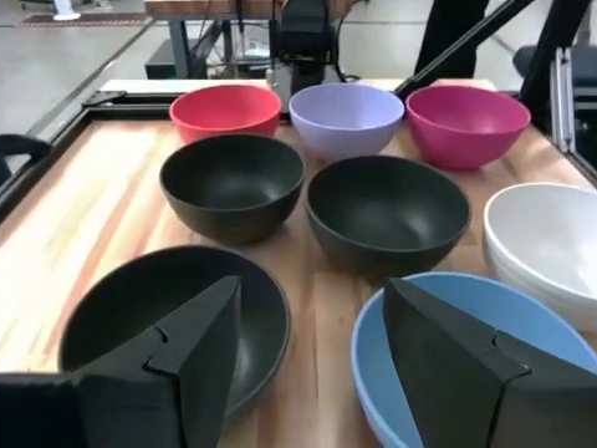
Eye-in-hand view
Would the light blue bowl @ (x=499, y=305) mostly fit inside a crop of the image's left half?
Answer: no
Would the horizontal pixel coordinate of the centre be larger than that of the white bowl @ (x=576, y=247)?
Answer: no
